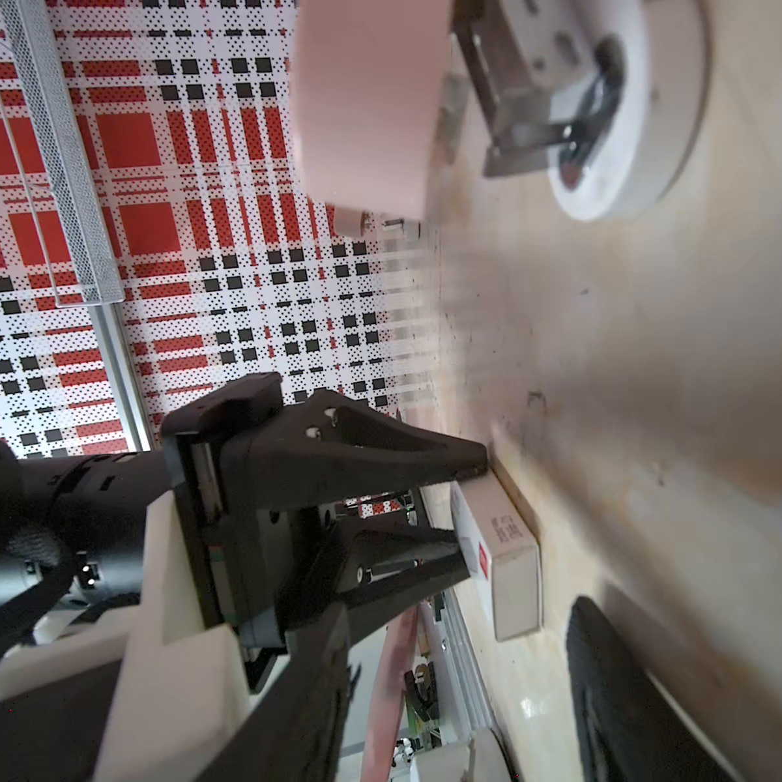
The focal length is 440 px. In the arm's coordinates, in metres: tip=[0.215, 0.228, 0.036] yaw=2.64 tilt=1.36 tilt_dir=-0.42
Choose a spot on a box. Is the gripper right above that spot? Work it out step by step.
Box: at (495, 539)
Spot straight below the gripper: (449, 632)
Gap right in the picture ≈ -0.030 m (measured parallel to the ground, though from here the point appears right of the landing spot)
Gap up in the picture ≈ -0.013 m (measured parallel to the ground, though from here the point appears above the landing spot)
Picture right, in the arm's axes = (cos(yaw), sin(yaw)) = (cos(2.64), sin(2.64)) = (-0.877, 0.481)
Picture up, in the arm's axes = (-sin(yaw), cos(yaw)) = (-0.481, -0.877)
Move = gap right * picture right + gap up * picture up = -0.030 * (-0.877, 0.481) + (-0.013) * (-0.481, -0.877) = (0.033, -0.003) m
New position = tip + move = (0.215, 0.228) + (0.033, -0.003) = (0.248, 0.225) m
Distance to move = sqrt(0.033^2 + (-0.003)^2) = 0.033 m
Lined up (within 0.02 m)? 0.033 >= 0.02, so no
